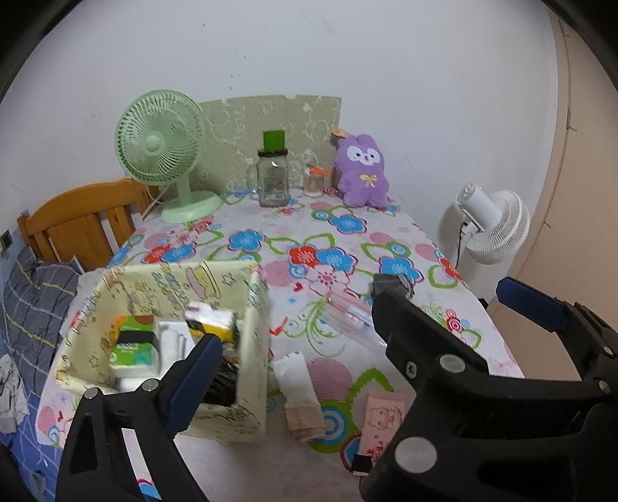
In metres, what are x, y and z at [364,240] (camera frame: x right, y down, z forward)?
(0.103, -0.058, 0.459)

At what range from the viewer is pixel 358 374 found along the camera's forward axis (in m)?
0.243

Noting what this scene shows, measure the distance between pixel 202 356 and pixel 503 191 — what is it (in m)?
0.948

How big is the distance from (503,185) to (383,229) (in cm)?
77.2

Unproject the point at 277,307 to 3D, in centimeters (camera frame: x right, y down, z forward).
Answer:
(-4.5, 5.1, 31.7)

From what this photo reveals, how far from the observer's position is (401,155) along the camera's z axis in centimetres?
65.4

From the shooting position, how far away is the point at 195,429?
0.139 m

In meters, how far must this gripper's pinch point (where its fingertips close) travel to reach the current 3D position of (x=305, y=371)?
0.120

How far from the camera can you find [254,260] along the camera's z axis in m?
0.400

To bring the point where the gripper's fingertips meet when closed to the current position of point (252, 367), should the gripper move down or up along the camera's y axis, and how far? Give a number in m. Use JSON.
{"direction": "down", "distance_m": 0.032}

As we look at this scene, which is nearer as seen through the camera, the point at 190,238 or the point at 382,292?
the point at 382,292

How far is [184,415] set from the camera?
6.6 centimetres

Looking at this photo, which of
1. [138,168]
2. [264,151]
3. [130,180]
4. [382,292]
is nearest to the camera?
[382,292]

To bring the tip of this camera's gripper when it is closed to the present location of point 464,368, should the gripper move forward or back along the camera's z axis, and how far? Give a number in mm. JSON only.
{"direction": "back", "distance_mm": 84}

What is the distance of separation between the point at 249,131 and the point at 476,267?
1182 millimetres

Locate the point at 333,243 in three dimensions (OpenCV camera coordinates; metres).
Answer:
(0.041, -0.051, 0.448)

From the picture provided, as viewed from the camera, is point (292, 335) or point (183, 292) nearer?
point (183, 292)

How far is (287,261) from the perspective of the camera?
1.310 ft

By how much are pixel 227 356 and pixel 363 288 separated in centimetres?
21.9

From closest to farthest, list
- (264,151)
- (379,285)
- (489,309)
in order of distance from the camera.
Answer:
(379,285) < (264,151) < (489,309)

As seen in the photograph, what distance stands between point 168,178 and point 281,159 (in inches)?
10.32

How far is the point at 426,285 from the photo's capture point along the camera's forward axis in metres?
0.361

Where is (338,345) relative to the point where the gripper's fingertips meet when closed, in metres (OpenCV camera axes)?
(0.033, 0.055, 0.143)

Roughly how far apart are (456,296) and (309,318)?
0.807 feet

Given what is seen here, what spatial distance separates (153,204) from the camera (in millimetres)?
604

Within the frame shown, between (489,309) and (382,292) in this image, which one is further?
(489,309)

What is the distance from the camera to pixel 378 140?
2.036 ft
